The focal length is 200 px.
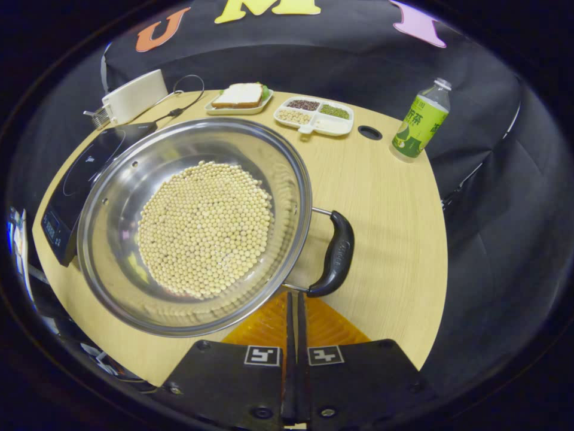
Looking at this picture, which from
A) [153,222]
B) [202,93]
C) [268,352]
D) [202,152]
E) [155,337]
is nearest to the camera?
[268,352]

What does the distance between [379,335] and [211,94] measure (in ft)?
2.448

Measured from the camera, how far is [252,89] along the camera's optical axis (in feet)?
1.264

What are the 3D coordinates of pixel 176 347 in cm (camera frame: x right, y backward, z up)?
(-12.7, -13.9, -16.6)

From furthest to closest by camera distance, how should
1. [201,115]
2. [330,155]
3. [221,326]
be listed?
[201,115]
[330,155]
[221,326]

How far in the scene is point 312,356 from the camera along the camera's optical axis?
59 millimetres

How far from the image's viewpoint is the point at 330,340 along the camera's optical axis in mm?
77

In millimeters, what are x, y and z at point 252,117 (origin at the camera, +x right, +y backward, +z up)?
(-78, -372, 248)

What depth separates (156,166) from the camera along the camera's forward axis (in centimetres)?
22.2

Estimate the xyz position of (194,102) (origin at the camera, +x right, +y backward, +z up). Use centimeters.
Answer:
(-27.4, -42.6, 38.0)

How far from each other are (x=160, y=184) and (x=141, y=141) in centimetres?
8.0

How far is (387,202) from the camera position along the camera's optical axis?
0.258 meters

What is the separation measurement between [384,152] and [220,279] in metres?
0.367

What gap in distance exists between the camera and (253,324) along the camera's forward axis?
0.304 feet

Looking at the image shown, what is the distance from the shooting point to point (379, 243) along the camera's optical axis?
22.1 cm

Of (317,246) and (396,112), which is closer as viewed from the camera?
(317,246)

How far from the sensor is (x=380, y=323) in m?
0.165

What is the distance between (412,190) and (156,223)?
389mm

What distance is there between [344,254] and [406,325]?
159mm

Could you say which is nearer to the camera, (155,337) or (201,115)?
(155,337)

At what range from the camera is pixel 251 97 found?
0.360 metres

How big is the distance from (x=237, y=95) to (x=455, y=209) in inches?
38.49

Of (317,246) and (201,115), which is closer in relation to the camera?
(317,246)
